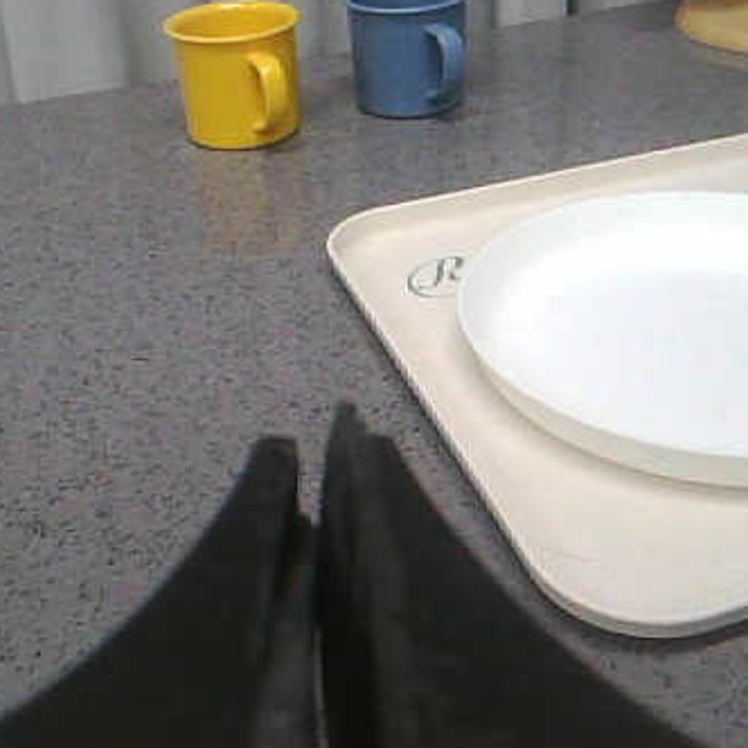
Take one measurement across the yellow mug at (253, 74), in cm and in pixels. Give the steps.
True size ≈ 6.6 cm
Edge pixels: (181, 74), (296, 74)
Size in pixels = 296 − 181 = 115 px
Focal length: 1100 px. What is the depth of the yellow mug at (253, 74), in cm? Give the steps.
Distance from the camera = focal length × true size / size in pixels = 1100 × 6.6 / 115 = 63.1 cm
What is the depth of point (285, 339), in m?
0.448
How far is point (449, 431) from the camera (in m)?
0.368
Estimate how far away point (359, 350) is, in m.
0.435
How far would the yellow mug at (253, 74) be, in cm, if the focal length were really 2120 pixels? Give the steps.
Distance from the camera = focal length × true size / size in pixels = 2120 × 6.6 / 115 = 121.7 cm
